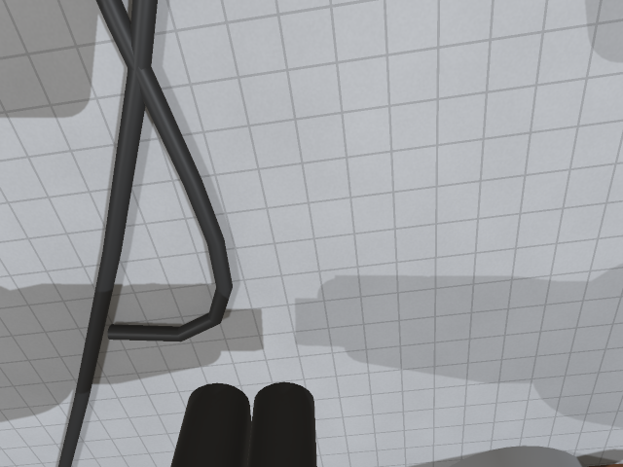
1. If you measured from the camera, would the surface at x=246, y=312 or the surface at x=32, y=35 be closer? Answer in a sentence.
Comparing the surface at x=246, y=312 and the surface at x=32, y=35, the smaller distance from the camera belongs to the surface at x=32, y=35.
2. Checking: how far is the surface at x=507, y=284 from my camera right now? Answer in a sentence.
Looking through the camera, the surface at x=507, y=284 is about 12.6cm away.
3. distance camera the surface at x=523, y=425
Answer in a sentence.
The photo places the surface at x=523, y=425 at a depth of 16.0cm.
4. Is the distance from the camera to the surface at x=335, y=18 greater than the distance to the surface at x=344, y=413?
no
